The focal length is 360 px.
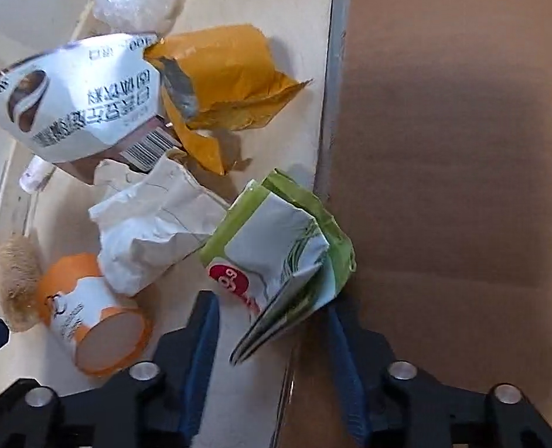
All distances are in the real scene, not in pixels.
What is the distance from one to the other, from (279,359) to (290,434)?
3.6cm

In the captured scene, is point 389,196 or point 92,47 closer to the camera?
point 389,196

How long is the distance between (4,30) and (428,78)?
35.9cm

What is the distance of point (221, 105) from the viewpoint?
15.2 centimetres

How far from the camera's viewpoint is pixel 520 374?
98 millimetres

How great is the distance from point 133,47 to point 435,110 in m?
0.182

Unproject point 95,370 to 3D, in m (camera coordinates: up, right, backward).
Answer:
(-0.084, -0.101, -0.174)

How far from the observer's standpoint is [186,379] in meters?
0.077

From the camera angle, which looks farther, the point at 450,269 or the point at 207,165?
the point at 207,165

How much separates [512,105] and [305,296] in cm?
10.9

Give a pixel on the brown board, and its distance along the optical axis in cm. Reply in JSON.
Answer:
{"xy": [517, 166], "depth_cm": 11.2}

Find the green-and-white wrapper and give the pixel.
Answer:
(283, 259)

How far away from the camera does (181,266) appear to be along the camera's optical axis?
0.191 m

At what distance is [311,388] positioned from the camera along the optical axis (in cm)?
13.8

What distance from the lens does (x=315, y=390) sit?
0.137m

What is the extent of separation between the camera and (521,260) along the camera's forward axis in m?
0.106

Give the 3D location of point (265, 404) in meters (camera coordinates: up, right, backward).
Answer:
(-0.086, -0.004, -0.157)

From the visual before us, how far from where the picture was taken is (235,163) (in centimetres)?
17.7

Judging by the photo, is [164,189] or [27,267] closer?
[164,189]
